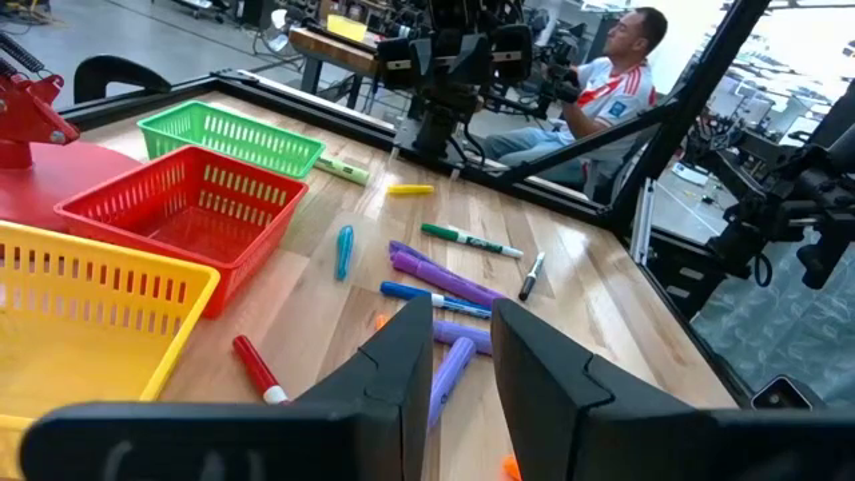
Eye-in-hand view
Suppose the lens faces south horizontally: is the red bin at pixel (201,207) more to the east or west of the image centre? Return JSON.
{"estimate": "east"}
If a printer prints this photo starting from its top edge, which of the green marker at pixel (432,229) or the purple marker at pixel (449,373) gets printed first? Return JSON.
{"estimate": "the green marker"}
